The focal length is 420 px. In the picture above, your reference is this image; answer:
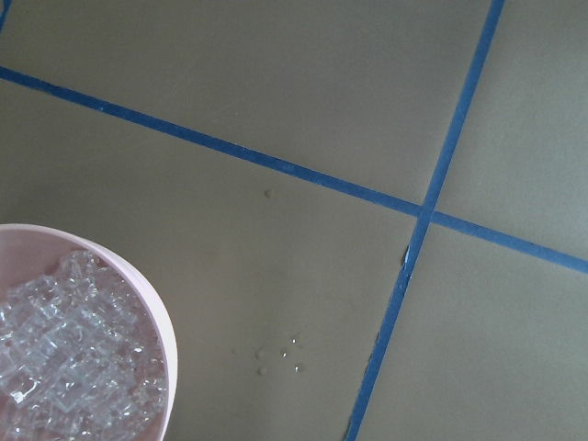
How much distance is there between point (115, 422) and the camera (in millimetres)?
317

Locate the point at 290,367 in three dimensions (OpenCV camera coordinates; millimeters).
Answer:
(-4, 124, 356)

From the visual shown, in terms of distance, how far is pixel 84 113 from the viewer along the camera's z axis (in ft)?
1.199

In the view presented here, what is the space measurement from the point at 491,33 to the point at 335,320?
0.272 meters

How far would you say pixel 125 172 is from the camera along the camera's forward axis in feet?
1.192

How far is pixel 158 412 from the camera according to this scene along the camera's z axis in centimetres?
31.5

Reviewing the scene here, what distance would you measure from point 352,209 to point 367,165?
0.039 metres

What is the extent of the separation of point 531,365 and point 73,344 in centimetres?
36.1

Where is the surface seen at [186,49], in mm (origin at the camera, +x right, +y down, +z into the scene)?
(-93, -145, 363)

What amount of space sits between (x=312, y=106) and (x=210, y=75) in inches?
3.58

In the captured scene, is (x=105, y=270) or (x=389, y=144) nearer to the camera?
(x=105, y=270)

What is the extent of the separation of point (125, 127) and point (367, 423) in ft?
1.059

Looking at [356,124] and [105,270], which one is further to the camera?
[356,124]

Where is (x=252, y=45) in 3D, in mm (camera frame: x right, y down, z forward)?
(-36, -148, 361)

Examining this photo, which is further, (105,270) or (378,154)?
(378,154)

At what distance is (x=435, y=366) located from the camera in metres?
0.351

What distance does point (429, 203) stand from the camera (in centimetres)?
35.3

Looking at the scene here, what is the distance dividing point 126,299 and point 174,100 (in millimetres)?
170

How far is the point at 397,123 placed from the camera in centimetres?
35.5

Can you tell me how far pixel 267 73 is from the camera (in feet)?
1.182

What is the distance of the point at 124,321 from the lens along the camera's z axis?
0.323 m
